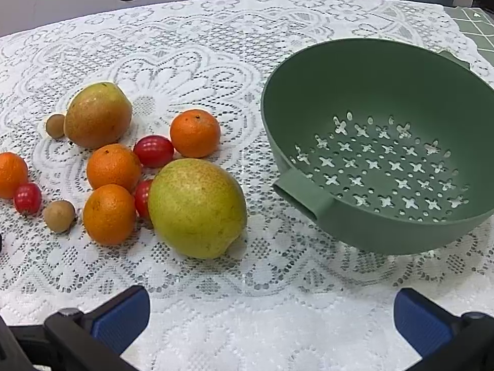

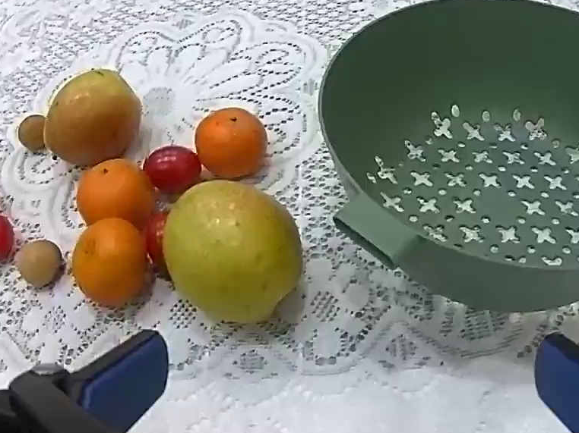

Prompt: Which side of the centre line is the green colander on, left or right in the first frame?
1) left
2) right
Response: 2) right

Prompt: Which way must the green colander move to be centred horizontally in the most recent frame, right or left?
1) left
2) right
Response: 1) left

